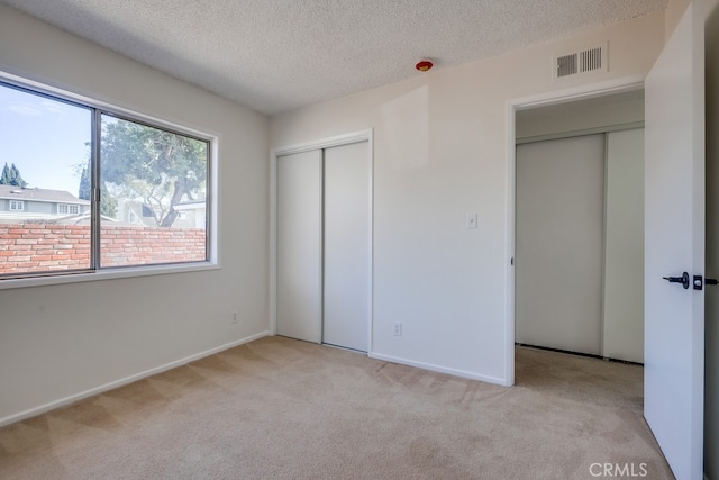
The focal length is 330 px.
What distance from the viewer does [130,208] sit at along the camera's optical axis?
264 centimetres

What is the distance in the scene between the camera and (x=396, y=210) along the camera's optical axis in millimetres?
2951

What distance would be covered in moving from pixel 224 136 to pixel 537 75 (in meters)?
2.81

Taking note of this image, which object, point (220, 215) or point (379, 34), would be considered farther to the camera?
point (220, 215)

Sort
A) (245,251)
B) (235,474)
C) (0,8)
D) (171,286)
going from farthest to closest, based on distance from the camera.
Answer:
(245,251) → (171,286) → (0,8) → (235,474)

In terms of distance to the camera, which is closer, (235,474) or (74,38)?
(235,474)

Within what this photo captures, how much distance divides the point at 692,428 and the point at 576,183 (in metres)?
2.40

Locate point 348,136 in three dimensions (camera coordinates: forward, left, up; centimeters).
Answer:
(319, 10, 101)

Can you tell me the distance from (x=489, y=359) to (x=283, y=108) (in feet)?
10.3

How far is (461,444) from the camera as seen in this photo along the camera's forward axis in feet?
5.82

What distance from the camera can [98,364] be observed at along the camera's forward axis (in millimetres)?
2371

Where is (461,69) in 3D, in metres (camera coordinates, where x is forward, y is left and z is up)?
(2.62, -0.82, 1.37)

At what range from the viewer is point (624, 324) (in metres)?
2.98

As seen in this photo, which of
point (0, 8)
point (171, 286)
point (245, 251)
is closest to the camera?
point (0, 8)

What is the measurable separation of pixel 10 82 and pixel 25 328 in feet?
5.02

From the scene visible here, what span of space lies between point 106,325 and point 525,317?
12.4ft

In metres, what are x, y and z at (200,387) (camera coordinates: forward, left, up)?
(2.48, 1.21, -1.12)

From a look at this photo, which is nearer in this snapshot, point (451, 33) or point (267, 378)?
point (451, 33)

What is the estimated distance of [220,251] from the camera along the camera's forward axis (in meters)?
3.27

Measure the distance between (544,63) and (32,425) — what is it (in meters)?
4.08

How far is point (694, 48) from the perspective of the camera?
139cm

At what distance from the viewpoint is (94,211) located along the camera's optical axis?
2402mm

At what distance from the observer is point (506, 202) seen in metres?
2.45
